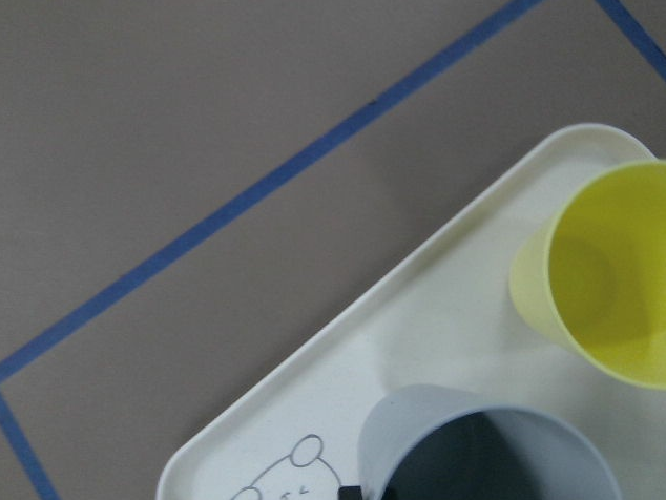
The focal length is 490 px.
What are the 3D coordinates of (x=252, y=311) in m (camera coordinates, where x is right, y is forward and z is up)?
(-0.043, 0.259, -0.033)

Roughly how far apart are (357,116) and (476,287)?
11.1 cm

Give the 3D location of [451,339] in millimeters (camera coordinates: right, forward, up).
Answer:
(60, 248, -46)

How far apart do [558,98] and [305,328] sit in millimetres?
180

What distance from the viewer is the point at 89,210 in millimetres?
272

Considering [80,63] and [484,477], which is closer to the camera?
[484,477]

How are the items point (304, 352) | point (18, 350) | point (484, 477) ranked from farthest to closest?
1. point (18, 350)
2. point (304, 352)
3. point (484, 477)

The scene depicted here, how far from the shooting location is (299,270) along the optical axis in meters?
0.259

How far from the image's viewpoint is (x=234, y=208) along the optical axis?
26.5cm

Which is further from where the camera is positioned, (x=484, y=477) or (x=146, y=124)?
(x=146, y=124)

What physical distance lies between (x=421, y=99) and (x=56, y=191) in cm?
20.9

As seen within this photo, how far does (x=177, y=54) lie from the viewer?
0.278 meters

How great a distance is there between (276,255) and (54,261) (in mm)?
125

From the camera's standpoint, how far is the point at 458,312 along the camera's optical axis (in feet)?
0.816

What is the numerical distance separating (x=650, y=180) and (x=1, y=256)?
0.318 metres

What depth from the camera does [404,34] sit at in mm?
268

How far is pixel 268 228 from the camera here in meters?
0.263

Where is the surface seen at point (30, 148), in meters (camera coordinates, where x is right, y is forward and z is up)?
(-0.173, 0.278, 0.058)

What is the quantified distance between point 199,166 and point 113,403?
0.444 feet

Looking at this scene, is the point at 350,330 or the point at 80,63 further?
the point at 80,63

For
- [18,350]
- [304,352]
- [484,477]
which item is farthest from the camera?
[18,350]

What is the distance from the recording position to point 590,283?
245 mm

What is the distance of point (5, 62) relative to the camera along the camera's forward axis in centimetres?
28.5
